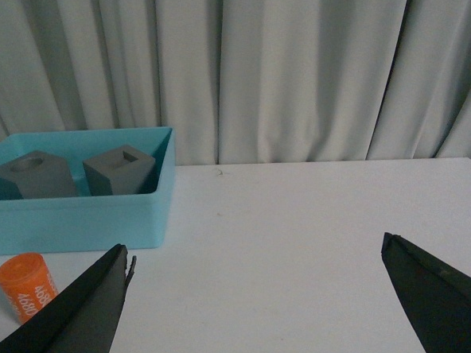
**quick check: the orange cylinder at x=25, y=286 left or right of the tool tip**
left

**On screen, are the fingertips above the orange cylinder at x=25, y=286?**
yes

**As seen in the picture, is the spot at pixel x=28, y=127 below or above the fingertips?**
above

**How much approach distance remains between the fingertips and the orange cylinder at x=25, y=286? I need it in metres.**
0.149

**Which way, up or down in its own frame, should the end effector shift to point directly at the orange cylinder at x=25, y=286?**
down

